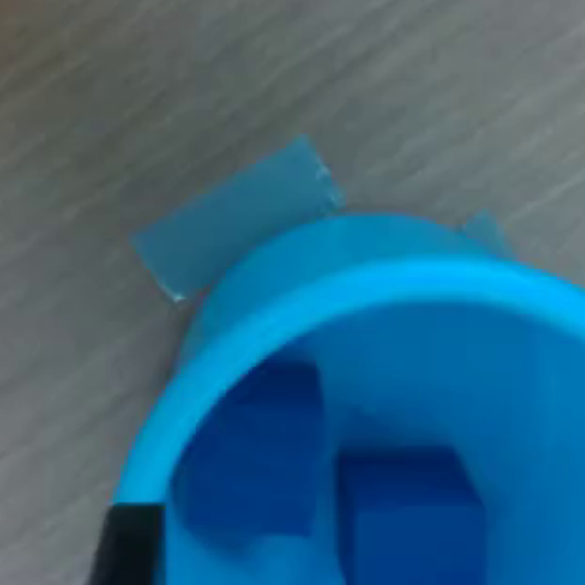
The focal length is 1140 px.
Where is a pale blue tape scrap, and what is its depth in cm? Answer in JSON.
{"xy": [286, 190], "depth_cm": 24.5}
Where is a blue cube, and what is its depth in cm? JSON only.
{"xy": [412, 514], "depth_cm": 22.4}
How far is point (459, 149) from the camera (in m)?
0.246
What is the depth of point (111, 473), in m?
0.253
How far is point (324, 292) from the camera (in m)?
0.173
